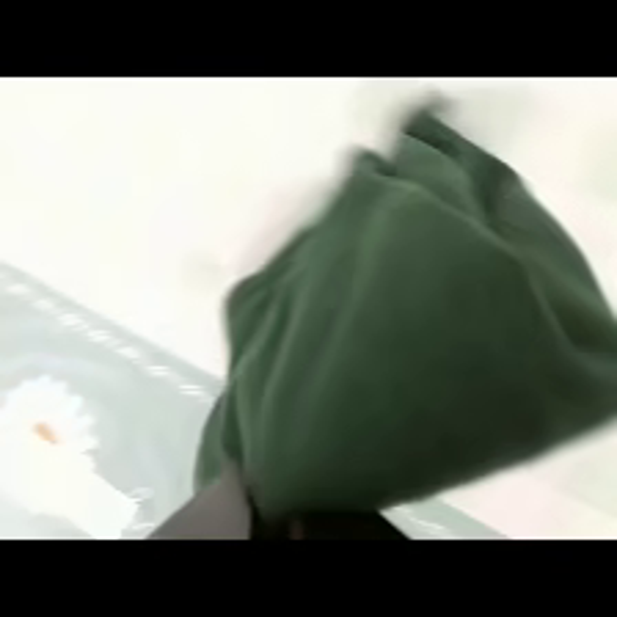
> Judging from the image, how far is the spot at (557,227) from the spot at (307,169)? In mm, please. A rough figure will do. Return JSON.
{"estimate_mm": 165}
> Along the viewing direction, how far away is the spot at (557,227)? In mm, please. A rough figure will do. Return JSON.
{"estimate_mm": 361}
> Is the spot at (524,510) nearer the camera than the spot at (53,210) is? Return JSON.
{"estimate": true}
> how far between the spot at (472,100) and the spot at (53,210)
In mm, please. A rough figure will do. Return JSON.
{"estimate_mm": 355}
